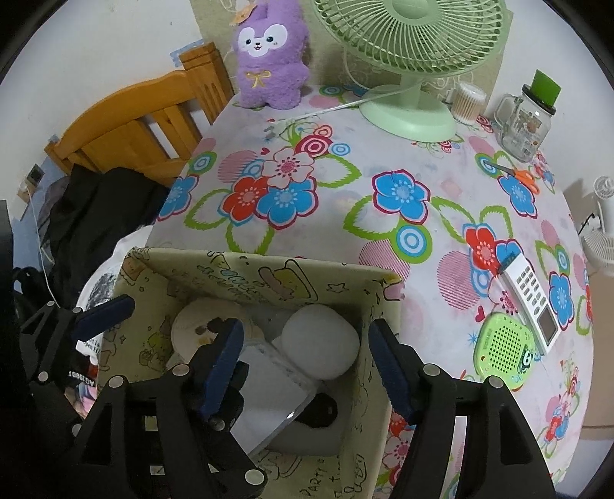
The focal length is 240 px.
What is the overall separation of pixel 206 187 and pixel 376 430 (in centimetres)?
32.6

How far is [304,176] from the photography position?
280 mm

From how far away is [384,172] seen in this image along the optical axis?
0.895 ft

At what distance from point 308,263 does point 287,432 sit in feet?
0.498

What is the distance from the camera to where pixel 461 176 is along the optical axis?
10.29 inches

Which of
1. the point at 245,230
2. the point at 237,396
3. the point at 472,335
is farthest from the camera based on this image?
the point at 245,230

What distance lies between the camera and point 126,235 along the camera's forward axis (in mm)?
494

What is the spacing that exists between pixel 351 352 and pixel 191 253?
12.4 cm

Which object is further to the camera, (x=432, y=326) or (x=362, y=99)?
(x=362, y=99)

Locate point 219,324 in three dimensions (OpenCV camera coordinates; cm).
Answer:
(-7.3, 5.2, 18.8)

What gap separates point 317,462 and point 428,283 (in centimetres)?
19.3

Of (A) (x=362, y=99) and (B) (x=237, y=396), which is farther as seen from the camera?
(A) (x=362, y=99)

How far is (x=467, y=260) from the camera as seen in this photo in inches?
8.51

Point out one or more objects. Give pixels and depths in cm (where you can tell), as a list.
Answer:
- floral tablecloth [384,238]: 23.7 cm
- purple plush toy [269,58]
- green fan [411,50]

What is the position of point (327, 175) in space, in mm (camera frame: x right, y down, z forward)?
(27, -107, 277)

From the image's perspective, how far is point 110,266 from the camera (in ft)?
1.399

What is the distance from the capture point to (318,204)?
10.30 inches

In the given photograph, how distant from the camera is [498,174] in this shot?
0.260 m
